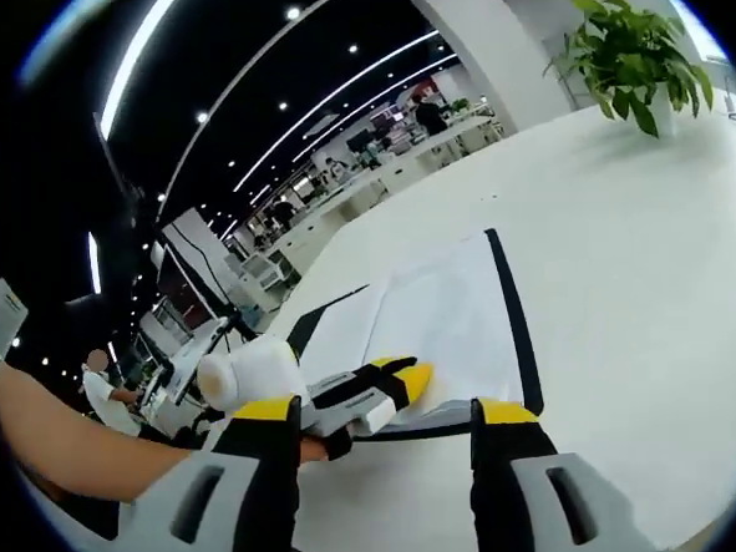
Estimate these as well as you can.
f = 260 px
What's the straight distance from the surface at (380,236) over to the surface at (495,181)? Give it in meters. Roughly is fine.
0.35 m.

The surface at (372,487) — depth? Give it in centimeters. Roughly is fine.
18 cm.

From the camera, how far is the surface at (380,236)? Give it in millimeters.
751 mm.

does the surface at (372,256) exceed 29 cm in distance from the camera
Yes.

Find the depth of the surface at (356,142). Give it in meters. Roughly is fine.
5.35 m.

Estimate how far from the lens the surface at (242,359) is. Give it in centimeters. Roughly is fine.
15 cm.

